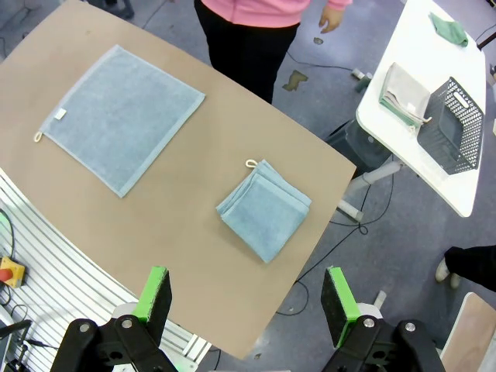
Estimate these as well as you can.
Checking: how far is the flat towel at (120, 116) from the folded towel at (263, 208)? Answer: 44.2 cm.
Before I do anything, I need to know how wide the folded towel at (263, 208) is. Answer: 17.2 cm.
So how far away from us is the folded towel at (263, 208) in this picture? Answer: 66.3 cm.
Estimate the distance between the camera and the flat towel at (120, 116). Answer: 66.8 cm.
